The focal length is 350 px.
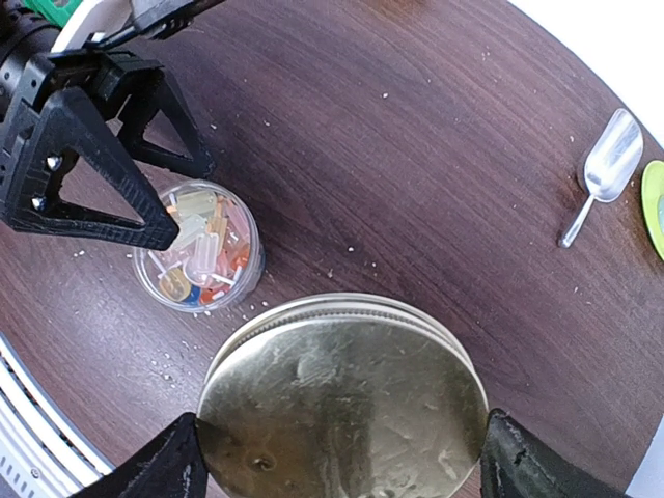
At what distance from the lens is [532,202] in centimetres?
30.4

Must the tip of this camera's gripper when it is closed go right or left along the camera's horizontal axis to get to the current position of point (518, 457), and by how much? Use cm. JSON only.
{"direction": "right", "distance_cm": 4.3}

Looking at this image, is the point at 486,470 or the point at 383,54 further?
the point at 383,54

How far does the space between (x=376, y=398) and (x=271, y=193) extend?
0.22 metres

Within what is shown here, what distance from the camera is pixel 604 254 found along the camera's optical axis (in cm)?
30.4

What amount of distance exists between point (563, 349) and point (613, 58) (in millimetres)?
402

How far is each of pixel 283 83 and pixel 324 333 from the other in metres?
0.28

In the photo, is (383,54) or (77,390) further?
(383,54)

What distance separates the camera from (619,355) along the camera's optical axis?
284mm

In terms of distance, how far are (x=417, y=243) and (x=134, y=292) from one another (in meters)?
0.23

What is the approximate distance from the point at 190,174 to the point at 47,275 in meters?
0.18

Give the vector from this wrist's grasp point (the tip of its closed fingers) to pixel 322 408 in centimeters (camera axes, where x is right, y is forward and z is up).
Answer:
(-0.5, -1.2, 1.5)

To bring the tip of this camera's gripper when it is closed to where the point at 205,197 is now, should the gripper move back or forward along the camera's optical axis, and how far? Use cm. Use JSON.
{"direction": "forward", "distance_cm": 12.4}

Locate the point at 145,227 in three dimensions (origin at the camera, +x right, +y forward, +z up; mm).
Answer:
(-81, 135, 8)

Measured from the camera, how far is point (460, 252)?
285 millimetres

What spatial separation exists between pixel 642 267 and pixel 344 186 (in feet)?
1.20

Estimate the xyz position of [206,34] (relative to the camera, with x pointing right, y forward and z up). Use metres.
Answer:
(-0.136, 0.304, 0.221)

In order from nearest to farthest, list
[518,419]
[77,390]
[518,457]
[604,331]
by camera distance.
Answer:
[518,457], [77,390], [518,419], [604,331]

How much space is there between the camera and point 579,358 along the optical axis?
0.912ft

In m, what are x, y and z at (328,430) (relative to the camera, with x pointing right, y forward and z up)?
(-0.002, 0.080, -0.046)

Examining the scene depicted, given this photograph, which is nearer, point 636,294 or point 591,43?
point 636,294

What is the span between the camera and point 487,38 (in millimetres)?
345

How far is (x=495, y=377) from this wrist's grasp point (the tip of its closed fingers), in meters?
0.23

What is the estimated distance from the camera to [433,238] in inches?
11.20

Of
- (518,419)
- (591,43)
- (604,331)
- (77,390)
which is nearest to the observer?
(77,390)

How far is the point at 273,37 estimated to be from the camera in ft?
1.02

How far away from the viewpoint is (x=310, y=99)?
0.30 m
